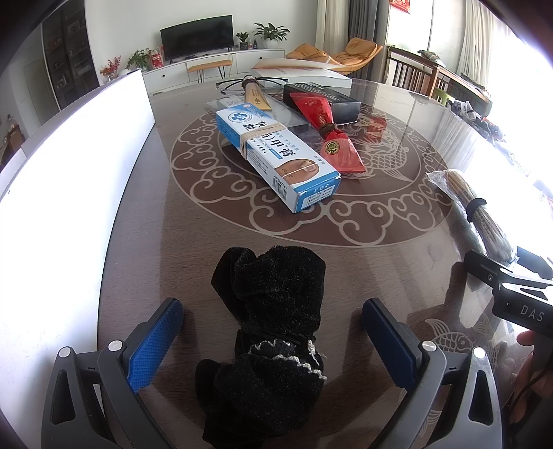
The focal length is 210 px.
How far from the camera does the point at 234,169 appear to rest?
0.183 m

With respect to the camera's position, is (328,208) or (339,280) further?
(328,208)

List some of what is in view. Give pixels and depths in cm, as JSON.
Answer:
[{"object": "black box", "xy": [345, 112], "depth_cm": 22.3}, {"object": "red packet", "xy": [328, 133], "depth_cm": 17.8}, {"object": "blue-and-white box", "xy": [276, 155], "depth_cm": 15.0}]

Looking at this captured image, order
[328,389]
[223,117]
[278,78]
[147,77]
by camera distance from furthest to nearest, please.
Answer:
1. [147,77]
2. [278,78]
3. [223,117]
4. [328,389]

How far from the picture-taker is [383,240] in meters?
0.139

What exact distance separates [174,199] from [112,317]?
0.348ft

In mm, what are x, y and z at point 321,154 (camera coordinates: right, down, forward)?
(46, -78, 180)

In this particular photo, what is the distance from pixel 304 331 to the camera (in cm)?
8.2

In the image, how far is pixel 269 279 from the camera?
0.086m

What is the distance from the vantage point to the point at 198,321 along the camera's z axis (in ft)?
0.358

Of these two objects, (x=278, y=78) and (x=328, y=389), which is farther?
(x=278, y=78)

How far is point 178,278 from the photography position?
124 mm

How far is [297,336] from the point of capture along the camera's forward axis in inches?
3.18

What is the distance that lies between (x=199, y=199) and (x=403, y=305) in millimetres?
166

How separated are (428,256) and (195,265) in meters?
0.168

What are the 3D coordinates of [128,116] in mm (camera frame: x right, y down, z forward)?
(-165, -143, 176)

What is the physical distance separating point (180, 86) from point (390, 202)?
2.862 meters

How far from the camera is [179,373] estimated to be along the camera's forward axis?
0.091 meters
